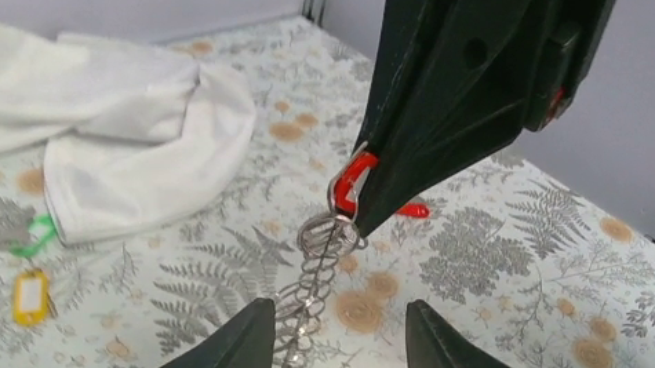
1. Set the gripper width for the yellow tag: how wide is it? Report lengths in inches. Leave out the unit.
1
